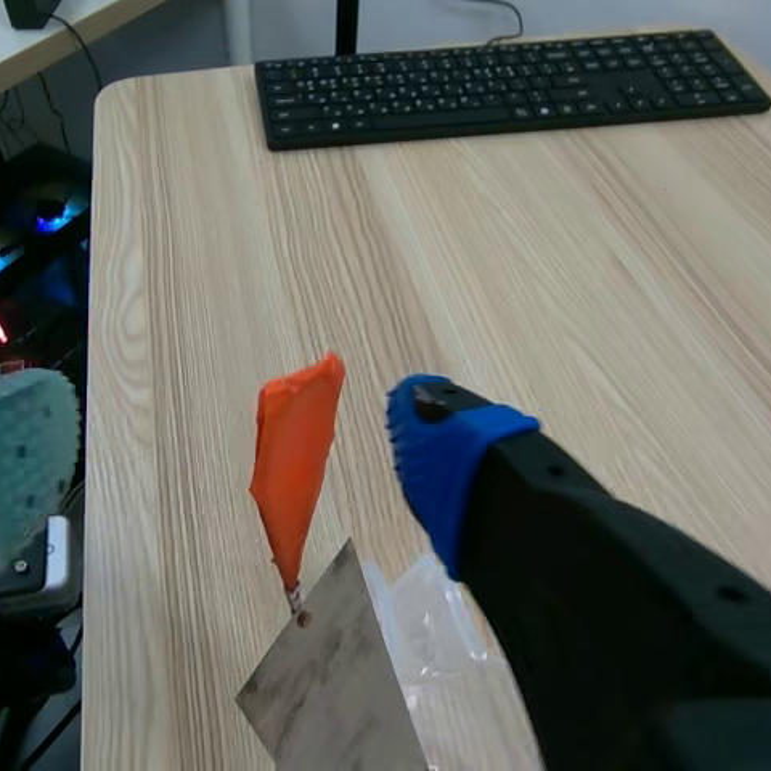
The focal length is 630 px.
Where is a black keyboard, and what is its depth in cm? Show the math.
Location: (508, 89)
Edges: (258, 107), (743, 70)
Span in the image = √((743 − 258)² + (107 − 70)²) = 486 px
Actual span ≈ 40.8 cm
Depth = focal length × actual span ÷ span in the image = 630 × 40.8 ÷ 486 = 52.9 cm
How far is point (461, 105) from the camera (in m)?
0.502
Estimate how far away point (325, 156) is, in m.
0.483
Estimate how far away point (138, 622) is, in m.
0.273
